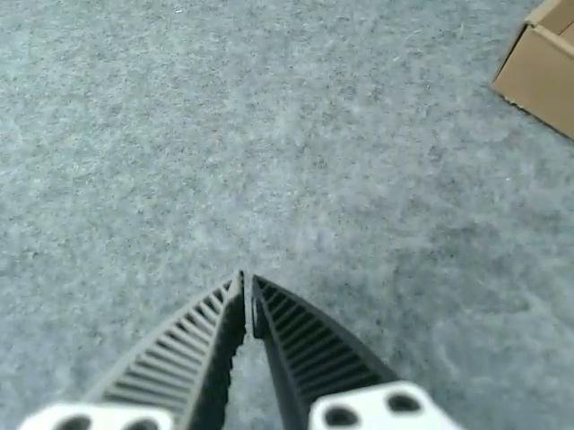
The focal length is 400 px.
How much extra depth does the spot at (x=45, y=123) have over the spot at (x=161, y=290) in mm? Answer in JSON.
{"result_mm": 48}
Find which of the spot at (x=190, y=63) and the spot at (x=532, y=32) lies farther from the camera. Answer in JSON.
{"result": "spot at (x=190, y=63)"}
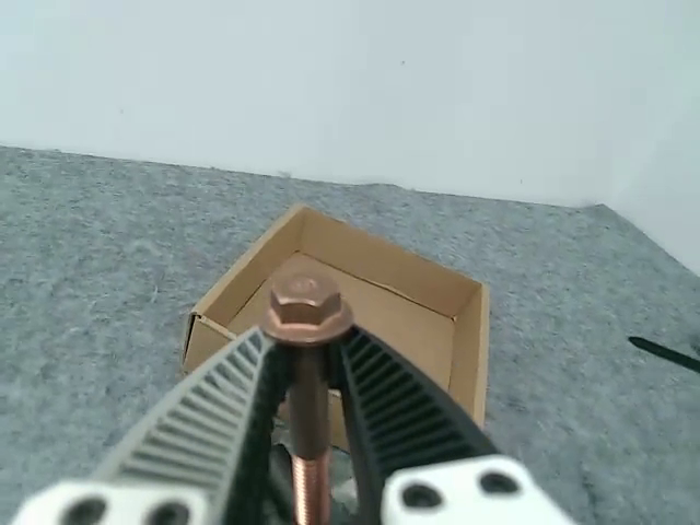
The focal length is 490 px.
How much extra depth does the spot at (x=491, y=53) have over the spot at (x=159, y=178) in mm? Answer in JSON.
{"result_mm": 73}
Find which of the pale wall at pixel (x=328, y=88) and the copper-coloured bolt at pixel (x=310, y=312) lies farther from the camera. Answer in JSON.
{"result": "pale wall"}
